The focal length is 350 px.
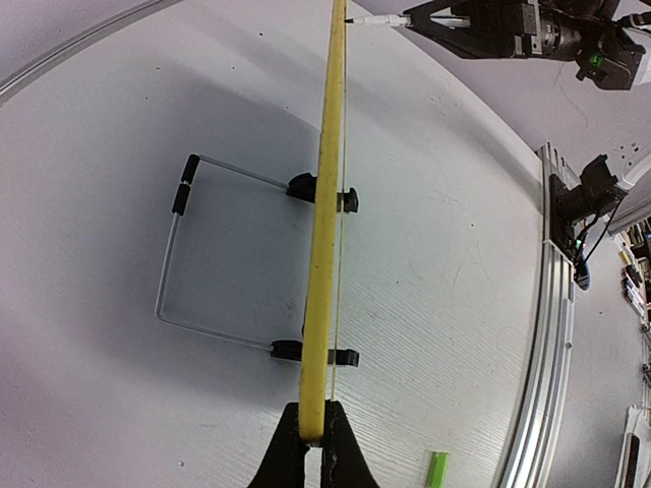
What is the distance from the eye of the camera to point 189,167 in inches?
11.92

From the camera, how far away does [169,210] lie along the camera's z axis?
283 millimetres

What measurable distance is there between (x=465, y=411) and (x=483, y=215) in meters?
0.277

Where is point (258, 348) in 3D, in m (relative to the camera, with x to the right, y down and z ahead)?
(-0.047, 0.089, 0.268)

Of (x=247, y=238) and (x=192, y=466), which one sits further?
(x=247, y=238)

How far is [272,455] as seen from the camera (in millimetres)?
65

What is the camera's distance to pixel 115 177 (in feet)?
0.898

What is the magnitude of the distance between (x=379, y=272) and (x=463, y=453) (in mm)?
221

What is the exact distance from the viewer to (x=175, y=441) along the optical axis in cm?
21.2

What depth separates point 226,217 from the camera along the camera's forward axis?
0.303 m

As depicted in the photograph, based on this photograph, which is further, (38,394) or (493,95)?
(493,95)

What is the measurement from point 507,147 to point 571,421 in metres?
0.505

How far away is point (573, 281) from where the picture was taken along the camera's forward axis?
494 mm

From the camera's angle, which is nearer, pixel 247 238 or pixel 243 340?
pixel 243 340

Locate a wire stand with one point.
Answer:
(170, 253)

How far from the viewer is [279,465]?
0.062 meters

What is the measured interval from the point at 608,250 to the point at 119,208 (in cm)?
96.3

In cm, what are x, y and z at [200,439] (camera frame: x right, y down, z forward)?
(-8.7, 15.1, 22.0)
